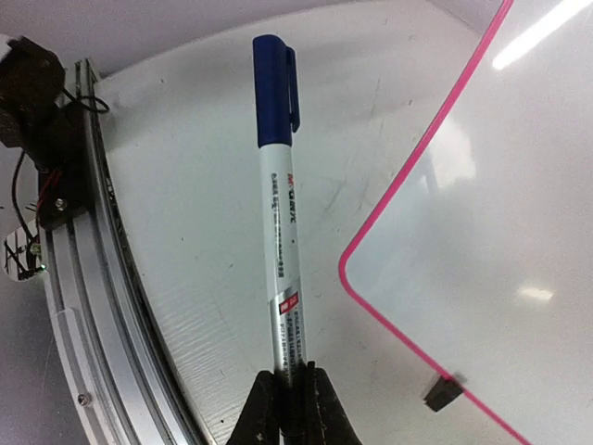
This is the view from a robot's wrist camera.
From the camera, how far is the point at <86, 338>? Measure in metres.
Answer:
0.23
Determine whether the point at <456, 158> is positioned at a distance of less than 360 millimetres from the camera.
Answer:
Yes
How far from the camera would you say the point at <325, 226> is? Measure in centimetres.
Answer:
30
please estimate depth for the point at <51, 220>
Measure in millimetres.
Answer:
274
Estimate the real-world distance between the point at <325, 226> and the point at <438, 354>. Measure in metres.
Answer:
0.15
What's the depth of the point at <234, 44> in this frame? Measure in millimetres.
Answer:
438
